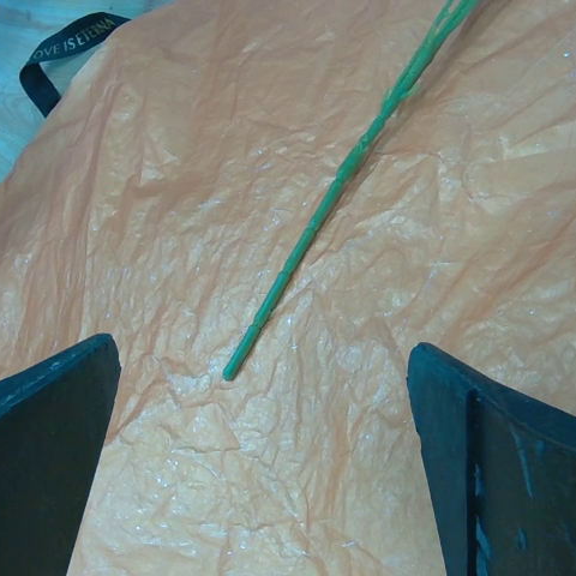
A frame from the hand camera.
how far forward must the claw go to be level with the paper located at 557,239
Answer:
About 6.4 centimeters.
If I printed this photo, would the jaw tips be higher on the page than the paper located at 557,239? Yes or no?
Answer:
No.
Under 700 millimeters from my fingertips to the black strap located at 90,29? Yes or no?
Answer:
Yes.
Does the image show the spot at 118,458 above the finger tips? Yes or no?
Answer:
No.
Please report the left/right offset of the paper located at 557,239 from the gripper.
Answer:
Right: 11.6 centimeters.
